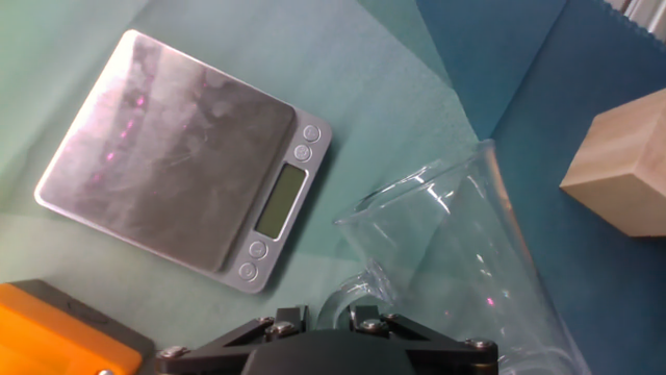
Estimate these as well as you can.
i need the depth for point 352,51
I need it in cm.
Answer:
Approx. 29.2 centimetres.
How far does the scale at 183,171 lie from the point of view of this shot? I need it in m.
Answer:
Approx. 0.248 metres.
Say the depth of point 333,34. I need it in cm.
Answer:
Approx. 29.1 centimetres.
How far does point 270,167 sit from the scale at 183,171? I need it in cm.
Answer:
Approx. 4.5 centimetres.
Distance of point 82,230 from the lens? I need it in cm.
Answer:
Approx. 25.0 centimetres.
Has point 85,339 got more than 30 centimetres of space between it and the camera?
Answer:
Nope.
